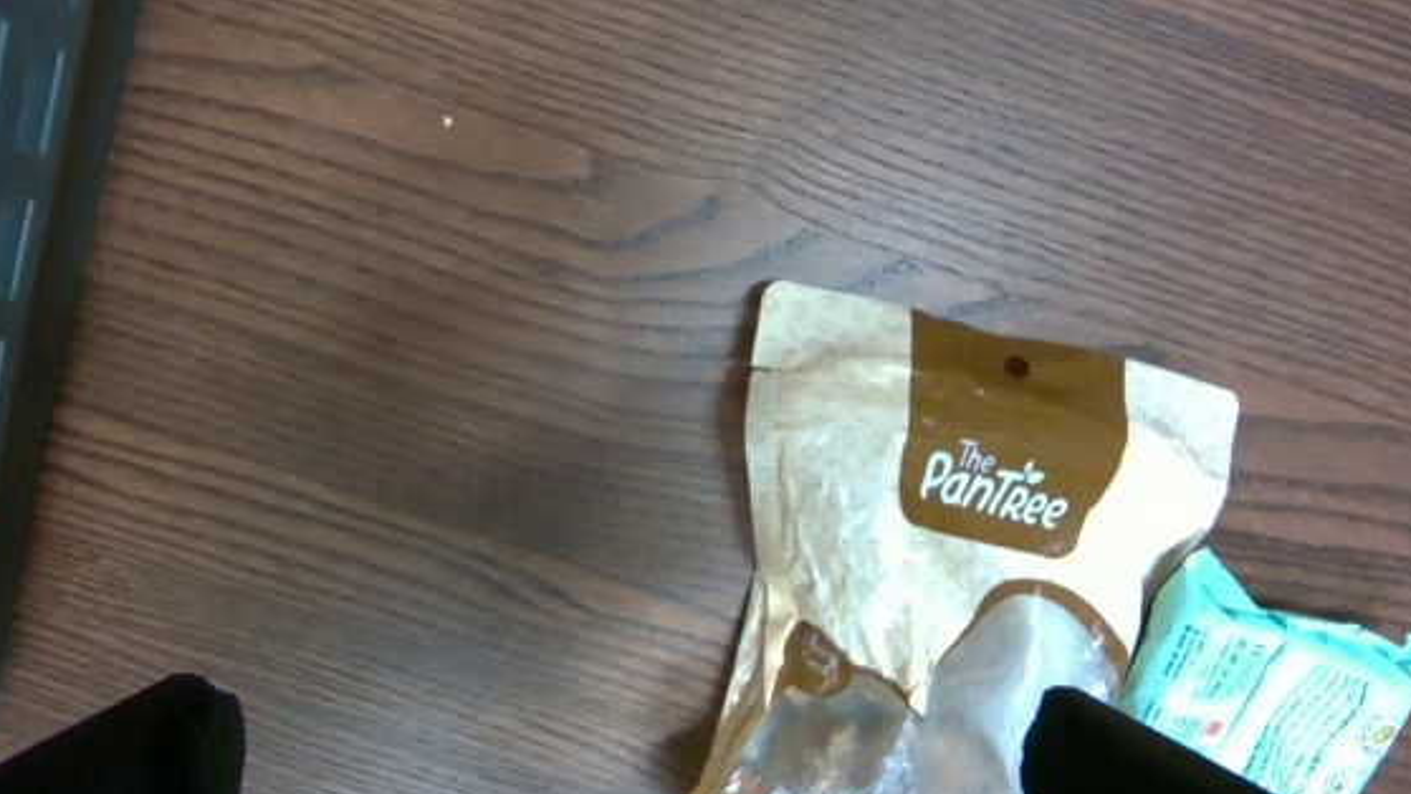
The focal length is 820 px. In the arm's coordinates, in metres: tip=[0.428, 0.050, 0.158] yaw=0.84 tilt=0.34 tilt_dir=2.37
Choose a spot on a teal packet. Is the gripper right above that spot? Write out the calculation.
Teal packet: pixel (1280, 689)
Going straight down, the gripper lands at: (613, 481)
Gap right in the picture ≈ 0.197 m
Gap up in the picture ≈ -0.057 m
Picture right, in the arm's axes = (cos(yaw), sin(yaw)) = (cos(0.84), sin(0.84)) = (0.667, 0.745)
Picture up, in the arm's axes = (-sin(yaw), cos(yaw)) = (-0.745, 0.667)
Move = gap right × picture right + gap up × picture up = 0.197 × (0.667, 0.745) + (-0.057) × (-0.745, 0.667) = (0.174, 0.109) m
Target = tip + move = (0.428, 0.050) + (0.174, 0.109) = (0.602, 0.159) m
Distance to move = √(0.174² + 0.109²) = 0.205 m
Lined up (within 0.02 m)? 0.205 ≥ 0.02, so no
